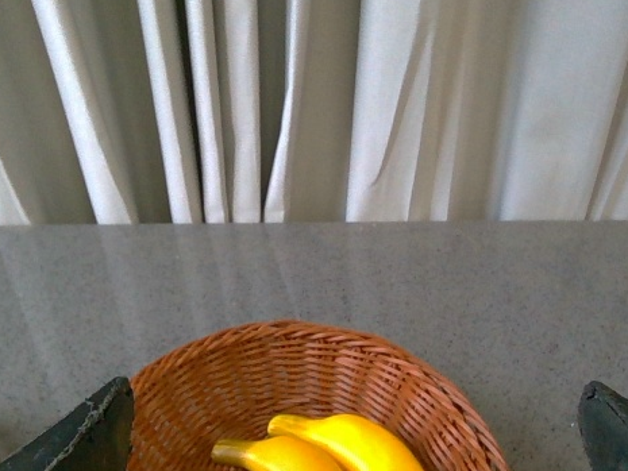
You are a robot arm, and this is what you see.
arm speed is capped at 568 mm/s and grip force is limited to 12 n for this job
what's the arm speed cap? 568 mm/s
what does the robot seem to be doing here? it seems to be reaching toward the basket, either to pick up fruit or to put some in.
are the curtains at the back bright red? no, the curtains are a pale off-white color.
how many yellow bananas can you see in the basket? two bananas
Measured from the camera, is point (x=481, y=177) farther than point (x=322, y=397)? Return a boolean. true
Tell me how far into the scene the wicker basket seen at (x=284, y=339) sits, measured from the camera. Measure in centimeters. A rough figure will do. ~36cm
